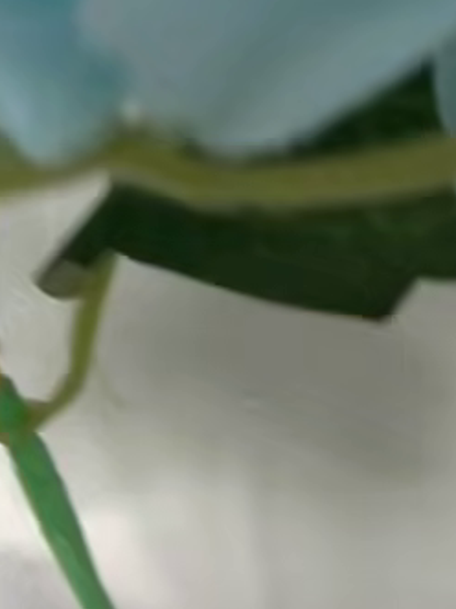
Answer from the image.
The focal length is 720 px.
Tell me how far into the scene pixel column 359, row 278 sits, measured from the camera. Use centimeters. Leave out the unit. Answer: 11.1
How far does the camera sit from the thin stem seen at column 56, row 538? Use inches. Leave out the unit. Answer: 5.2
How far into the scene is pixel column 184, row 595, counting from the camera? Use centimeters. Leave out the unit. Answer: 13.4
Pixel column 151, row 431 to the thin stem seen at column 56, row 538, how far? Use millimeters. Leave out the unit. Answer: 28
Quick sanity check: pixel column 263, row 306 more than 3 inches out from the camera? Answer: Yep.
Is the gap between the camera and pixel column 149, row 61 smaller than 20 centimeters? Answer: Yep.
